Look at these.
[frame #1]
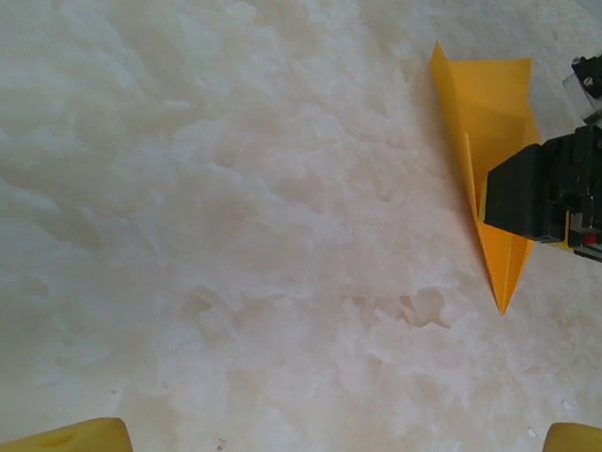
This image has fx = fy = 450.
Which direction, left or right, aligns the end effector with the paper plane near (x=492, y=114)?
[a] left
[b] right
b
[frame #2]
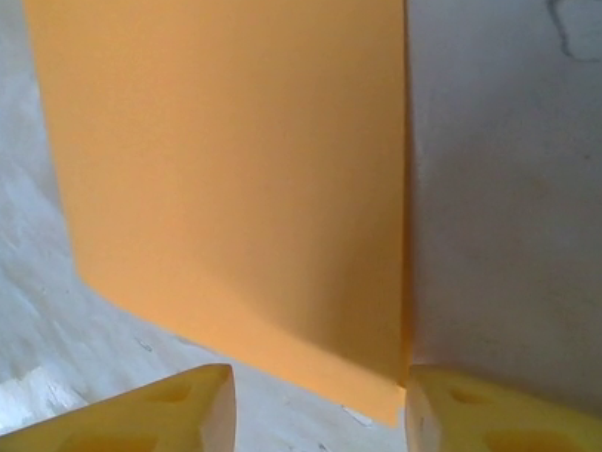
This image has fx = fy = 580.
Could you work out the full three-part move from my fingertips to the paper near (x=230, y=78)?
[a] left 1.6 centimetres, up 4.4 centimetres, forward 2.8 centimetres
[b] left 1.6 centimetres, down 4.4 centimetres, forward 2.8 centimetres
a
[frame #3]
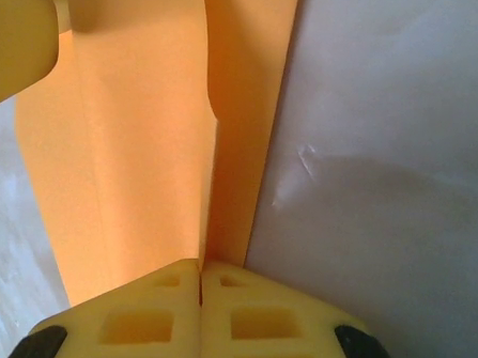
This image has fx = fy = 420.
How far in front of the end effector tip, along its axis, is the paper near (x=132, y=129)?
2.0 centimetres
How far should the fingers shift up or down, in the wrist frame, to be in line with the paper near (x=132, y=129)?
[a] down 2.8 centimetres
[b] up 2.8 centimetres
b
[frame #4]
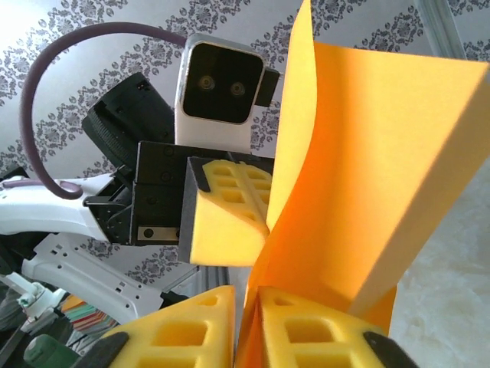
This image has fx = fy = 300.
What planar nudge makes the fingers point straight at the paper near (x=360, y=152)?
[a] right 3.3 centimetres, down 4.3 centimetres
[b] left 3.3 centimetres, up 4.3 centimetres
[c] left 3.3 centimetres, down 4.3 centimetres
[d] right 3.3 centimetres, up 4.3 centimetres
d
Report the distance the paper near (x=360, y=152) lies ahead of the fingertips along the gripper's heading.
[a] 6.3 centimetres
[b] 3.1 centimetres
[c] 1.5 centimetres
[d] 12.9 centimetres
c
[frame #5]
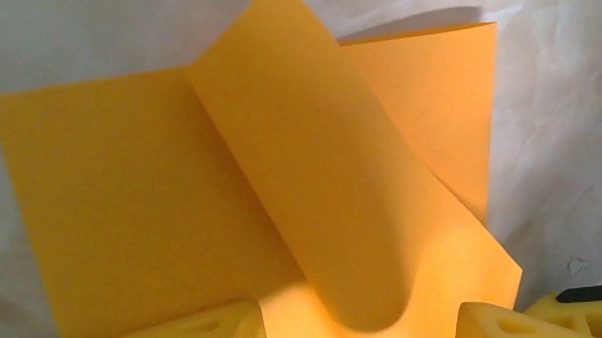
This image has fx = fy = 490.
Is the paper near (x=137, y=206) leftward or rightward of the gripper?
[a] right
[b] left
b
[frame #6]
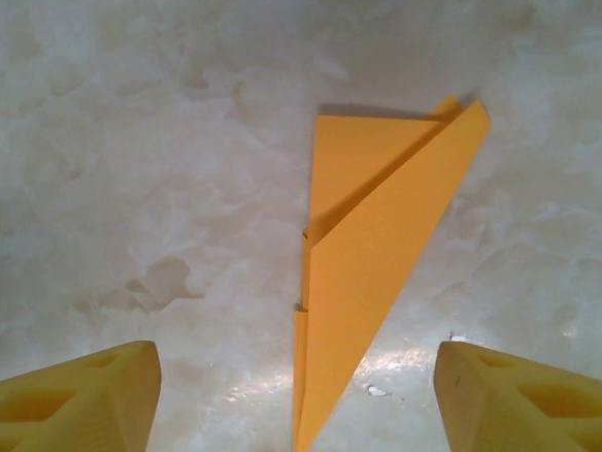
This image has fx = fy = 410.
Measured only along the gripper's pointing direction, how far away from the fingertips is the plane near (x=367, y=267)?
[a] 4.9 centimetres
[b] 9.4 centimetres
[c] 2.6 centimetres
b
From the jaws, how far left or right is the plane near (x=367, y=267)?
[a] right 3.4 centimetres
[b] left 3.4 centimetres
a
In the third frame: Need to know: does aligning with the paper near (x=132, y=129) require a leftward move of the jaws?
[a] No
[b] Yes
b
